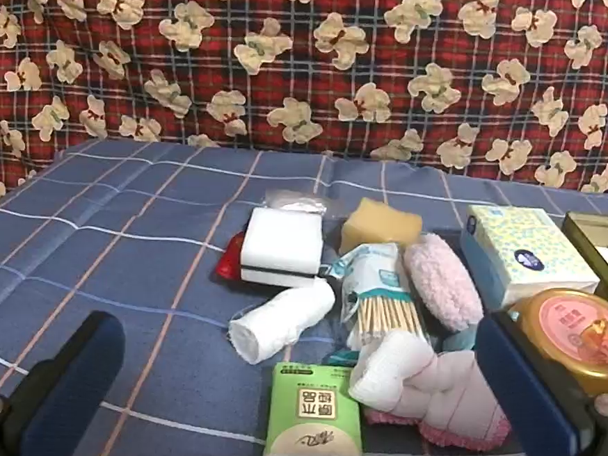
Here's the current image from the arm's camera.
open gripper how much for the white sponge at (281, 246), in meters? 0.05 meters
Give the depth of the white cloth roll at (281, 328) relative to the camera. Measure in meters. 0.26 meters
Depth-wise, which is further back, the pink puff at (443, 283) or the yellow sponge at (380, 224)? The yellow sponge
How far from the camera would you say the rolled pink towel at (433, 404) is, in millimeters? 203 millimeters
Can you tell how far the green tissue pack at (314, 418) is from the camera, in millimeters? 198 millimeters
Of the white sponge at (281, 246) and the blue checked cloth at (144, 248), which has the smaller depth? The white sponge
